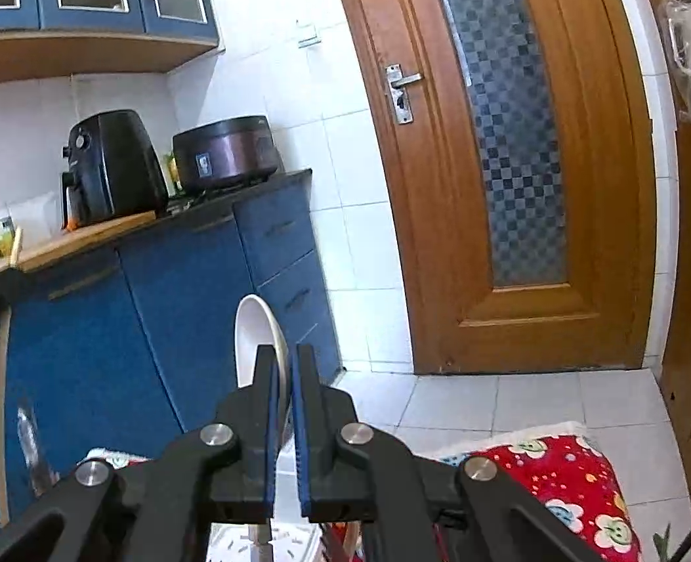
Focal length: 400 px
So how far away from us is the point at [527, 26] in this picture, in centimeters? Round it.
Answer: It's about 90 centimeters away.
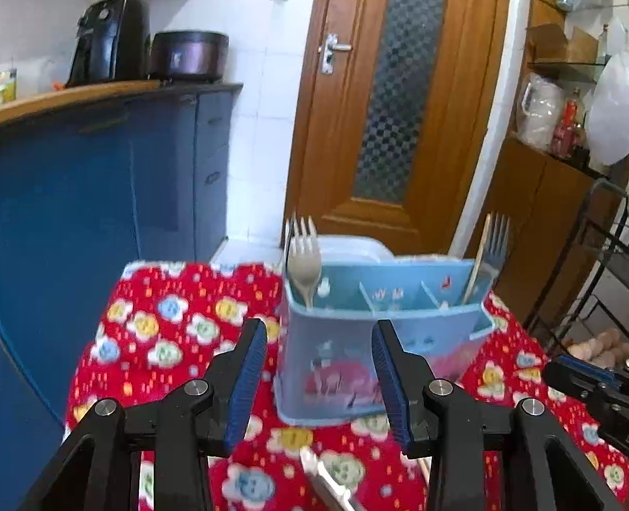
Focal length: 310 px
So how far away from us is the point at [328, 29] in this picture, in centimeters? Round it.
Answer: It's about 107 centimeters away.
